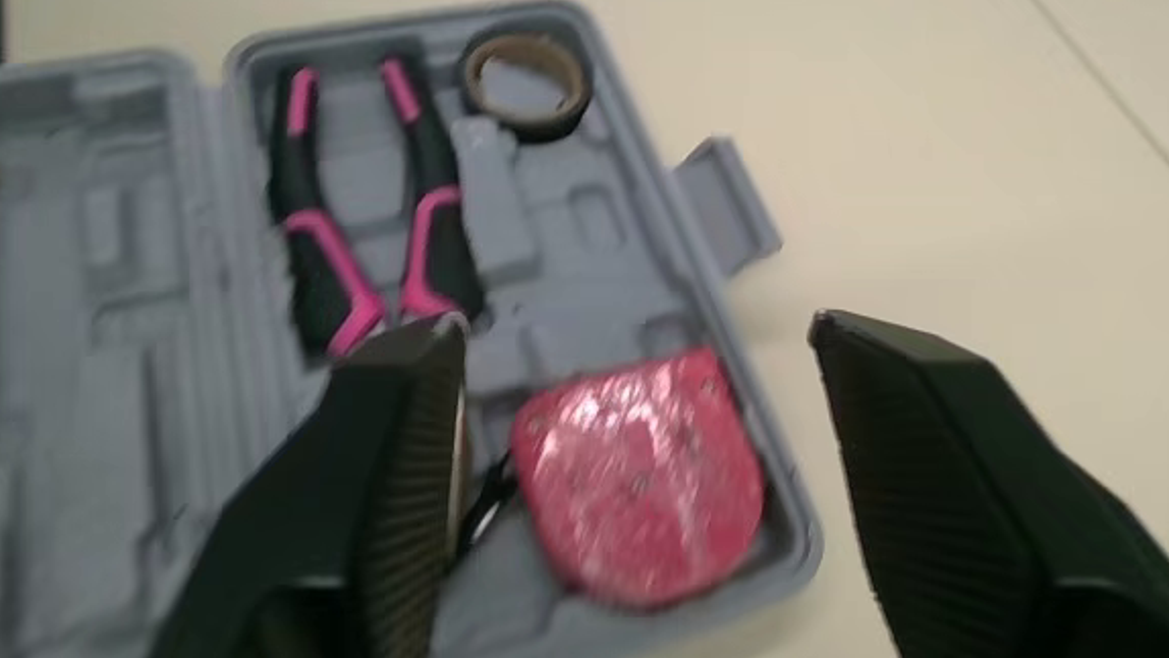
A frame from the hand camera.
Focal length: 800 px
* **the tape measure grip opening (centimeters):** 6.0
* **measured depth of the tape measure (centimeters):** 19.9
